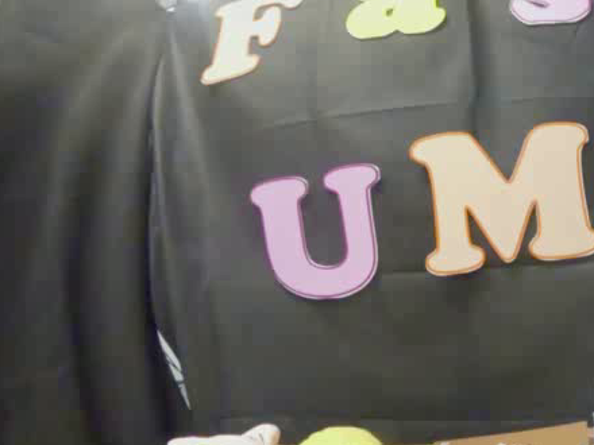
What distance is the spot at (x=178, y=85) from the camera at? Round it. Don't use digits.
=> One hundred twenty-nine centimetres.
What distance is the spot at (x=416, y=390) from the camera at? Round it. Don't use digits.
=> Ninety-three centimetres.
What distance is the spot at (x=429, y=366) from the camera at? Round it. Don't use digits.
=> Ninety-two centimetres.
